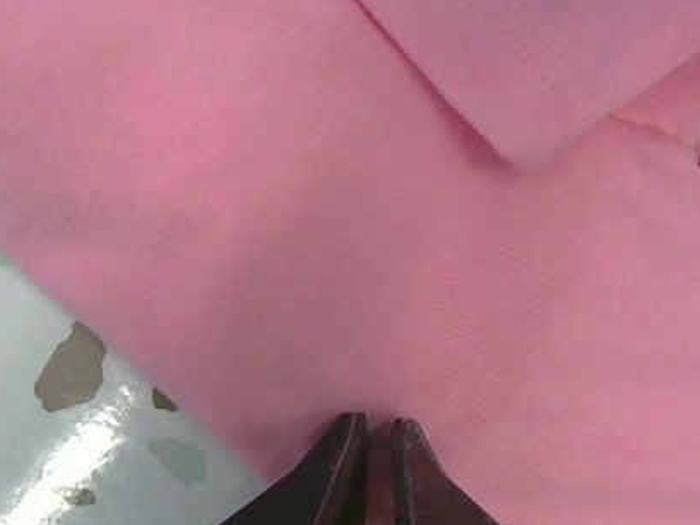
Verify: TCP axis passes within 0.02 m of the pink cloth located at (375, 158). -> No.
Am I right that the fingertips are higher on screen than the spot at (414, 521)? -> Yes.
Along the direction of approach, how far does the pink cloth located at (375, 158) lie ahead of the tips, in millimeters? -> 38 mm.
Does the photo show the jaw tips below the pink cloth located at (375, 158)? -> Yes.
